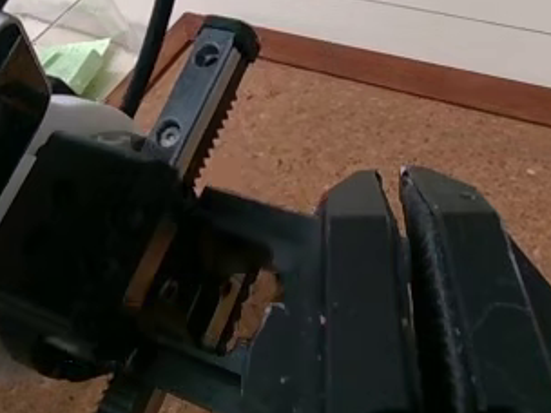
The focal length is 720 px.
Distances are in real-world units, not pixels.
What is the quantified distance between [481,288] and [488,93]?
0.721 ft

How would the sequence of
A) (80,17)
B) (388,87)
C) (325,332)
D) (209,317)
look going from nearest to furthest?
1. (325,332)
2. (209,317)
3. (388,87)
4. (80,17)

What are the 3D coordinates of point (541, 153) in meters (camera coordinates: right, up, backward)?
(0.096, 0.019, -0.251)

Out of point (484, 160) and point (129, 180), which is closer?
point (129, 180)

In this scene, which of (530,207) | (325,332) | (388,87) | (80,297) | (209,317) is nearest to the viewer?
(325,332)

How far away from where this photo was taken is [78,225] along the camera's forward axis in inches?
5.30

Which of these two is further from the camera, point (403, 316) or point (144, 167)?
point (144, 167)

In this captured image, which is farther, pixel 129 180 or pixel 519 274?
pixel 129 180

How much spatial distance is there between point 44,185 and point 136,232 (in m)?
0.020

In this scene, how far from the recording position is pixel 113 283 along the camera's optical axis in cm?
13.2

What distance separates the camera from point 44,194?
13.6 centimetres

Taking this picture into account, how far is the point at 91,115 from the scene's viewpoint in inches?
6.22

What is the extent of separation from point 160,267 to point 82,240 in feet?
0.055

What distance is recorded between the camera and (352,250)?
0.240 ft

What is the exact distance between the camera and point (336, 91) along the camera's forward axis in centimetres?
30.3

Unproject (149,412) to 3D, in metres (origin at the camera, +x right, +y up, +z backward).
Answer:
(-0.024, -0.040, -0.147)

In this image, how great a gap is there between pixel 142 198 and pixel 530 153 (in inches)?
6.53

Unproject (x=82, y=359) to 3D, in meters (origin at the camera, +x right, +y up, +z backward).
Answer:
(-0.036, -0.029, -0.142)

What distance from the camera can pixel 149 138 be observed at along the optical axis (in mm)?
153

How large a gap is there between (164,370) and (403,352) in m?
0.089

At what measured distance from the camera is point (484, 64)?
302mm

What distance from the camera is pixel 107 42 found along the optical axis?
0.374 meters
